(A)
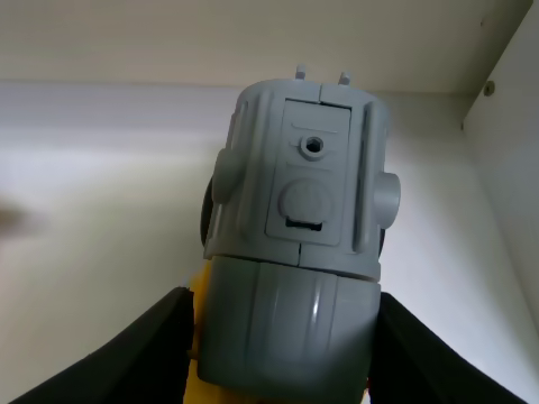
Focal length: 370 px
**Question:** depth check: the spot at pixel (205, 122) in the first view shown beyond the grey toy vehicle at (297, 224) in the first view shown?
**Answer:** Yes.

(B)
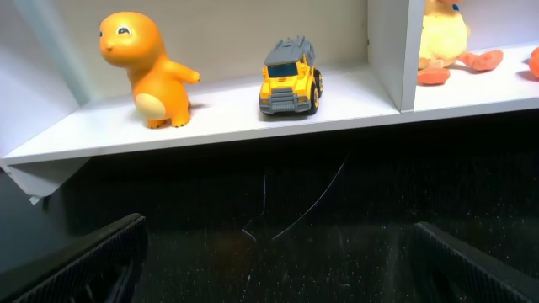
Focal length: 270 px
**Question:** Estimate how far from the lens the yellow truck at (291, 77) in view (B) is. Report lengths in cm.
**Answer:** Its depth is about 28.7 cm.

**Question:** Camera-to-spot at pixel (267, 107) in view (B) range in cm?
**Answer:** 29.4 cm, roughly.

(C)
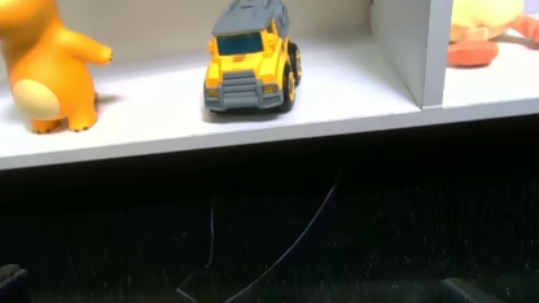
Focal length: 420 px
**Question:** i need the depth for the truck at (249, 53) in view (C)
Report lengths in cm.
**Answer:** Maybe 29.2 cm.

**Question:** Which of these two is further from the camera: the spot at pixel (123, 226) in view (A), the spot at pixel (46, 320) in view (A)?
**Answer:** The spot at pixel (123, 226) in view (A) is farther.

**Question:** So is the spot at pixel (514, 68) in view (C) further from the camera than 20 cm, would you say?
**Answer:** Yes.

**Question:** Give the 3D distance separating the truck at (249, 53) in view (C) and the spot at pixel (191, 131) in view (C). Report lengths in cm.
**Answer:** Somewhere around 6.9 cm.

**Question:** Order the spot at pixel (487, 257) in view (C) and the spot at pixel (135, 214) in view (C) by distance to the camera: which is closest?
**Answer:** I'd say the spot at pixel (487, 257) in view (C).

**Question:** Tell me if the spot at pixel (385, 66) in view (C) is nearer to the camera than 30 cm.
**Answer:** No.

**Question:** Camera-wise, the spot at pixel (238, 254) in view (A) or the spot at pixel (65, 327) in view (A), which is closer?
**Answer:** The closer one is the spot at pixel (238, 254) in view (A).

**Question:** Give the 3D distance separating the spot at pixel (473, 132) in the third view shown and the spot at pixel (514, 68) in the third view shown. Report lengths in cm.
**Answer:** Around 10.9 cm, point to point.

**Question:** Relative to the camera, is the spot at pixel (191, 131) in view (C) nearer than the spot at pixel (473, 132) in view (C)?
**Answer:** Yes.

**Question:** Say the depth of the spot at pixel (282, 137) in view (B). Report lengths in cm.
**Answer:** I'd estimate 45.2 cm.

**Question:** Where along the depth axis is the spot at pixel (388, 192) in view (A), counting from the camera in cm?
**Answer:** Roughly 8.9 cm.

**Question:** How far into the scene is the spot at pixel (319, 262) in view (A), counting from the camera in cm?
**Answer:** Roughly 8.2 cm from the viewpoint.

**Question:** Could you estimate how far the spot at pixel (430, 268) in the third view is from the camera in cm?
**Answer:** 29.2 cm.

